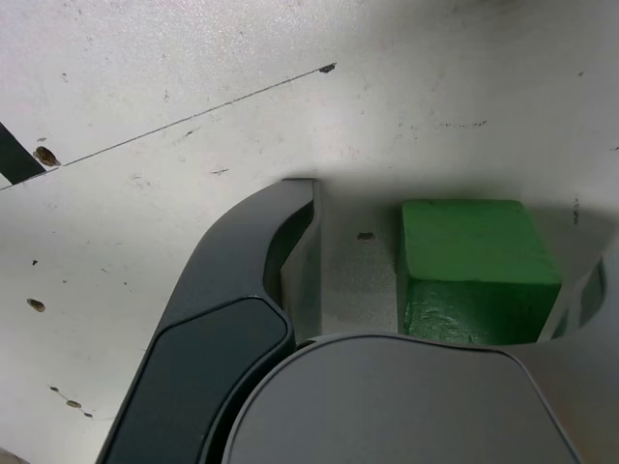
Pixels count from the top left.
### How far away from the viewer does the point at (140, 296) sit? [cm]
approx. 18.3 centimeters

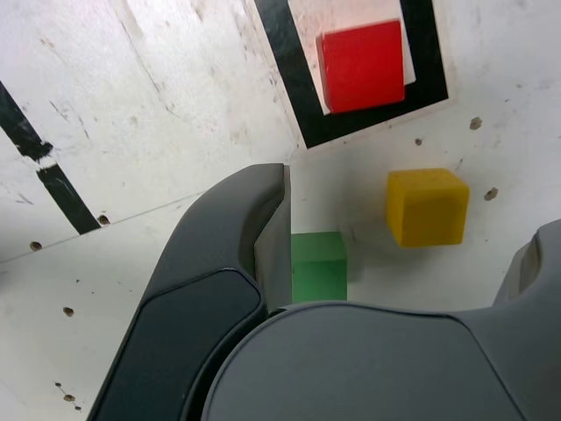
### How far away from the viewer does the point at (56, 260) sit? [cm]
approx. 28.1 centimeters

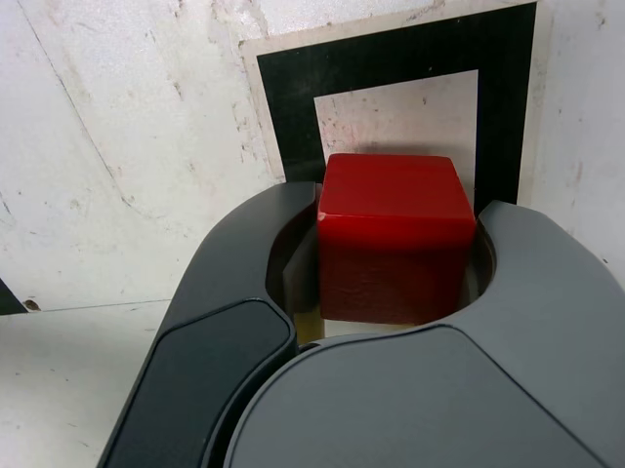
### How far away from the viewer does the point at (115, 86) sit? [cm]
approx. 14.9 centimeters

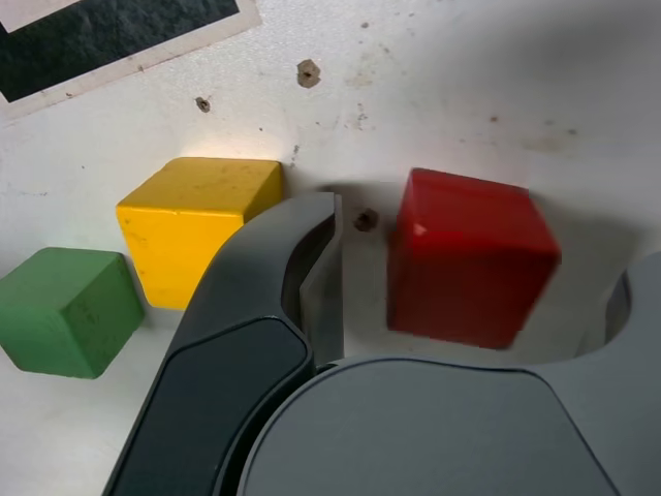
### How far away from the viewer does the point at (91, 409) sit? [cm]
approx. 27.7 centimeters

